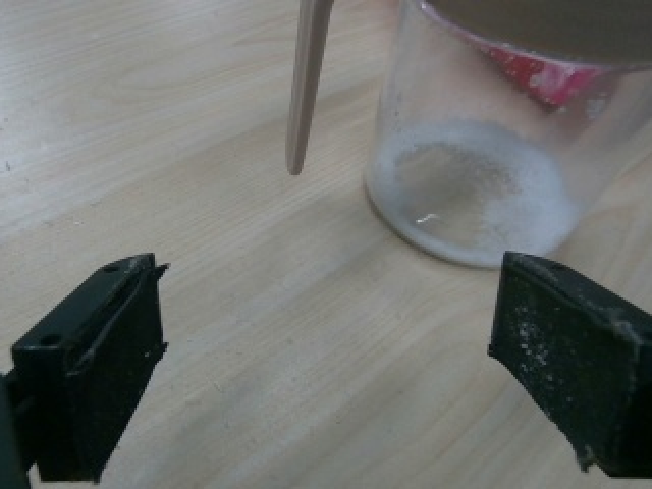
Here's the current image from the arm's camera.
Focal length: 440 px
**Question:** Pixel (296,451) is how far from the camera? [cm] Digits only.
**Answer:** 11.2

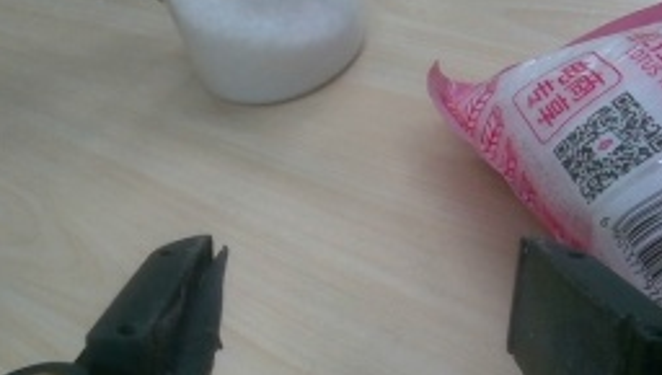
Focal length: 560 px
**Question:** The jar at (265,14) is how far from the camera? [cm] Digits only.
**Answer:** 21.8

